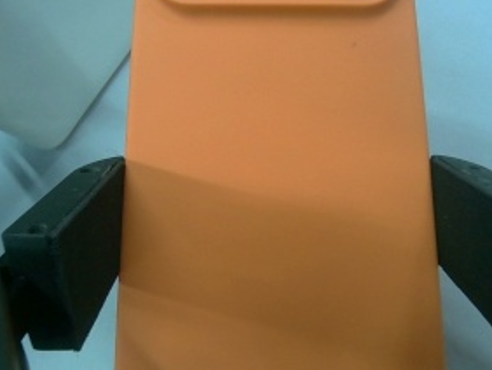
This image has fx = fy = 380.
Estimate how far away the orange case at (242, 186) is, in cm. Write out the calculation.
Real span ~ 7.0 cm
Edge pixels: (126, 186), (430, 186)
Apparent span = 430 - 126 = 304 px
Distance from the camera = focal length * real span / apparent span = 380 * 7.0 / 304 = 8.8 cm
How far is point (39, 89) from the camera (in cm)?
26.1
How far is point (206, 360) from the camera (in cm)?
8.4
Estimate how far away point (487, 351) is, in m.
0.120
